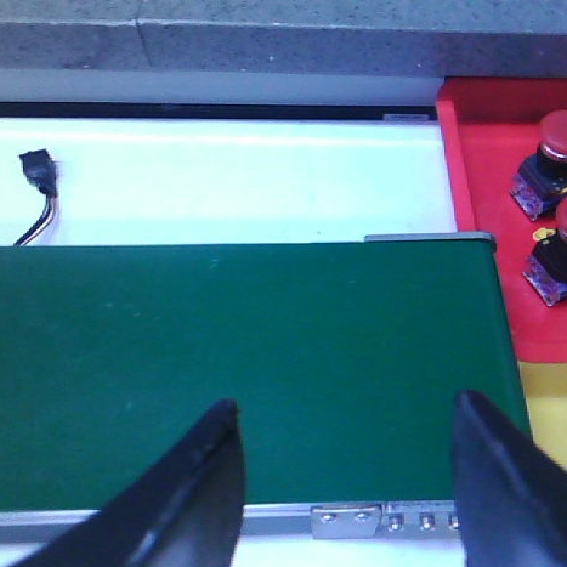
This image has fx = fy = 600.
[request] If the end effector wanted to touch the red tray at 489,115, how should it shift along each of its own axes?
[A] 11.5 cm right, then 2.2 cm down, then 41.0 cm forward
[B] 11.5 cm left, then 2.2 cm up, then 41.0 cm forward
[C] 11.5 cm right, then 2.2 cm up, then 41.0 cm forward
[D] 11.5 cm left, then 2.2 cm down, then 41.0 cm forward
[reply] [C] 11.5 cm right, then 2.2 cm up, then 41.0 cm forward
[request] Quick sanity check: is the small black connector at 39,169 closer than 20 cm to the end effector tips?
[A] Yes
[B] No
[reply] [B] No
